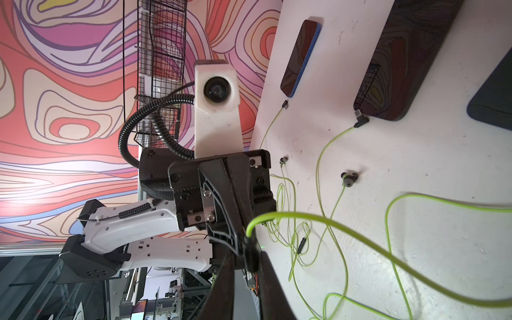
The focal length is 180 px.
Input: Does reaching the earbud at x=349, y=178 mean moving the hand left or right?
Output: right
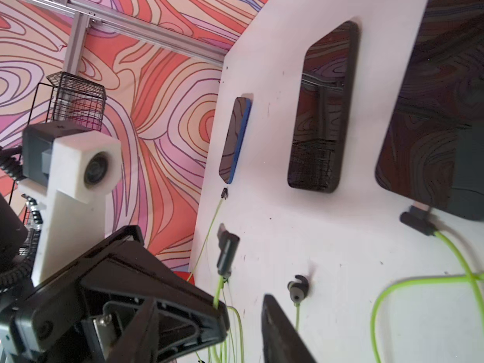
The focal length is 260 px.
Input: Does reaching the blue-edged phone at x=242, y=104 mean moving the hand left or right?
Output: right
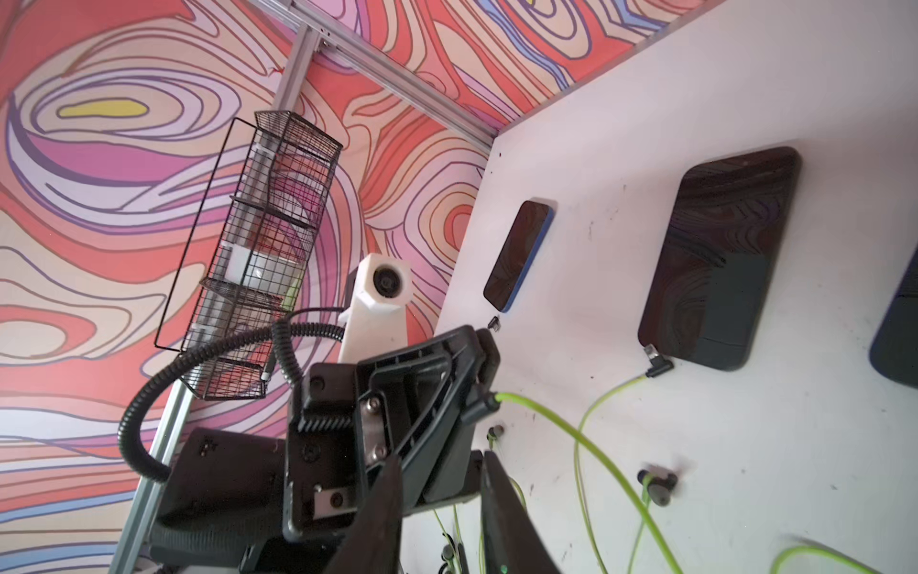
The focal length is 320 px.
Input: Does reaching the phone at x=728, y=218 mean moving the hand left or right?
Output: right
